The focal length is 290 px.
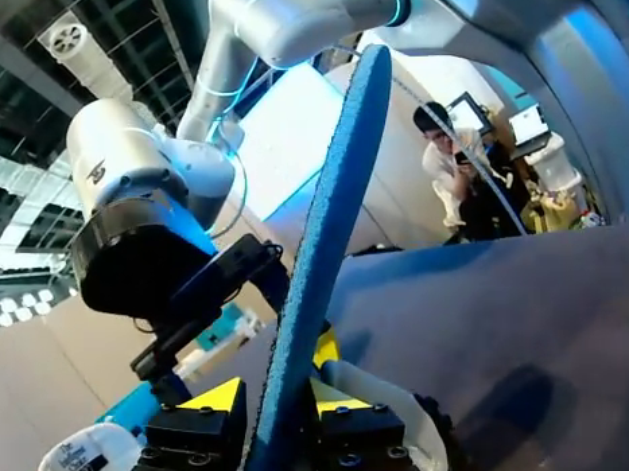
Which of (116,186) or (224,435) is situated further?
(116,186)

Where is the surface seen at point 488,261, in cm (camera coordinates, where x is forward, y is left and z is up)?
(32.3, -22.9, -2.6)

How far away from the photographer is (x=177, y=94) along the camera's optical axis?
4.867 metres

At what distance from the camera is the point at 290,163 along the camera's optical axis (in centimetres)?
188.4

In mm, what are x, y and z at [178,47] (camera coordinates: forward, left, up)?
(3849, 2219, 3468)

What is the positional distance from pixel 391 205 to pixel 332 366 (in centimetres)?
213.6

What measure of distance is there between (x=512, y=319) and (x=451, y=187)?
4.921 feet

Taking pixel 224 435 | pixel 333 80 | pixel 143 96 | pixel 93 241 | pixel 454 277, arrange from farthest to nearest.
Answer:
pixel 143 96
pixel 333 80
pixel 454 277
pixel 93 241
pixel 224 435

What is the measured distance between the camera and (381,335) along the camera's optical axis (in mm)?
366

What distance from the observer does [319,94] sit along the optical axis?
166.5cm

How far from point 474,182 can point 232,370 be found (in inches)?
60.28

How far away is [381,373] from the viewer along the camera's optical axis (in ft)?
0.934

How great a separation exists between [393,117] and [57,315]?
348.9cm

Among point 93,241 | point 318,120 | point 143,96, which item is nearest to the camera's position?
point 93,241

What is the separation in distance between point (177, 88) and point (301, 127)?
4.557 m

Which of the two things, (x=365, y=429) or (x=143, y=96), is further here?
(x=143, y=96)

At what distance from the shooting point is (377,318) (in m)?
0.424

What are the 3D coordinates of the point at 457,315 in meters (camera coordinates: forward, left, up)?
(0.281, -0.162, -0.083)

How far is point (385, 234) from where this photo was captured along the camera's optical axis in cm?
220.3

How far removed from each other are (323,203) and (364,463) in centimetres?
7.8

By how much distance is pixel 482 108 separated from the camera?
7.283ft

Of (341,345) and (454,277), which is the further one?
(341,345)

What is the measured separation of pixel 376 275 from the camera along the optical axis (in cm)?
62.8
